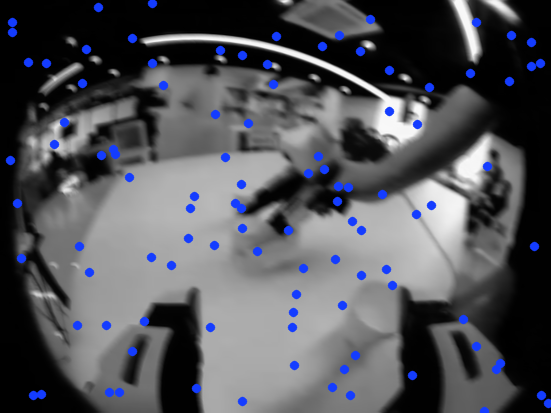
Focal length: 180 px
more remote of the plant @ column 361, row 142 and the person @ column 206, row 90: The person
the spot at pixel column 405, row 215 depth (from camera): 0.613 m
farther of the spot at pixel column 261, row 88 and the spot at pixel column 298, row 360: The spot at pixel column 261, row 88
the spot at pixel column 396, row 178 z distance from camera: 0.217 m
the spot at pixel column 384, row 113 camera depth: 4.760 m
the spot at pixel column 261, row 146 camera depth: 2.806 m
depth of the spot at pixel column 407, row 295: 0.085 m
